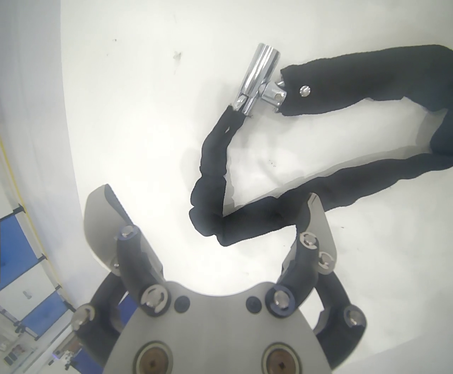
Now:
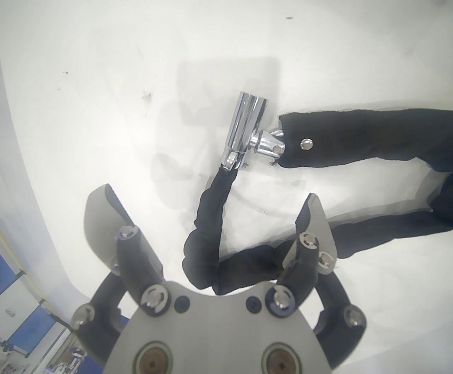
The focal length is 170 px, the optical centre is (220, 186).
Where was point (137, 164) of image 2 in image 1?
[163, 120]
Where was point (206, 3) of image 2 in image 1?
out of view
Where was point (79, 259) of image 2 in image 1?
hidden
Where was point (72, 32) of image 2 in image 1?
[123, 8]
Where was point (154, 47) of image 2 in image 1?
[186, 15]
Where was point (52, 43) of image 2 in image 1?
[107, 17]
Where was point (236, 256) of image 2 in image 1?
[240, 210]
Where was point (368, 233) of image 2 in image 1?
[369, 176]
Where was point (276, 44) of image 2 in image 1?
[283, 7]
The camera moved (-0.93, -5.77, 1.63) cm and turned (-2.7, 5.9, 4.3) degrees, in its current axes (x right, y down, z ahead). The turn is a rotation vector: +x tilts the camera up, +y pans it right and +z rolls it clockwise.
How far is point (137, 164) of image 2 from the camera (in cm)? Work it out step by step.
Same point in image 1: (163, 120)
Lens distortion: small
Corrected for the turn = (163, 120) rotated by (2.7, -5.9, -4.3) degrees = (136, 113)
Parallax in y = 113 - 164 = -51 px
Pixels from centre = 113 - 186 = -73 px
Depth = (focal length * move down - pixels from centre * move ahead) / parallax = (170 * (-5.77) - (-73) * 1.63) / (-51) = (-980.9 - (-118.99)) / (-51) = -861.91 / (-51) = 16.9 cm
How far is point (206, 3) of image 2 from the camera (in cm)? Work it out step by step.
Same point in image 1: out of view, so can't triangulate
Estimated depth: about 9.6 cm
